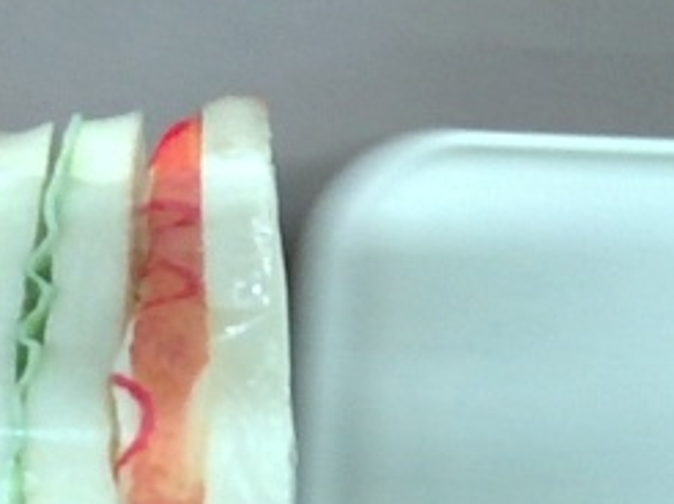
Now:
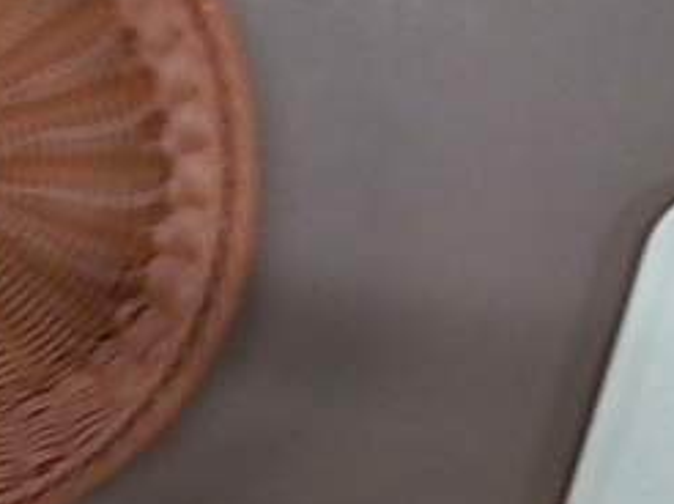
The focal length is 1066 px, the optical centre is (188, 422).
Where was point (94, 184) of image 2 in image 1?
out of view
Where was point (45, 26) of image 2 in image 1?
out of view
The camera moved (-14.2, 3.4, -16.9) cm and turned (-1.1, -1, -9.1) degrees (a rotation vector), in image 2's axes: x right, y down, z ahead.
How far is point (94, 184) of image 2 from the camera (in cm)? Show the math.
In image 1: out of view, so can't triangulate
Depth: about 43.2 cm
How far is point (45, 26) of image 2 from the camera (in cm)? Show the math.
In image 1: out of view, so can't triangulate
Depth: about 41.5 cm
